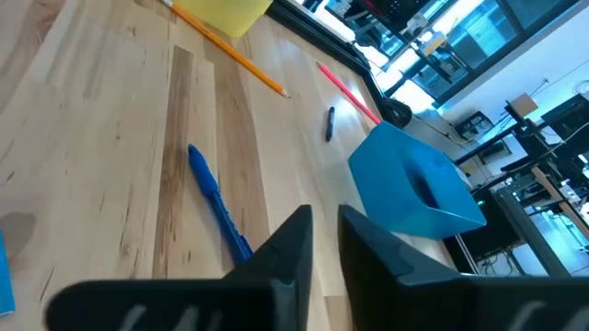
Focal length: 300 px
distance camera to the surface at x=506, y=25:
160.0 inches
the surface at x=206, y=189 distance from the surface at x=207, y=251:
1.8 inches
less depth (the surface at x=520, y=52 vs the surface at x=207, y=251):
the surface at x=207, y=251
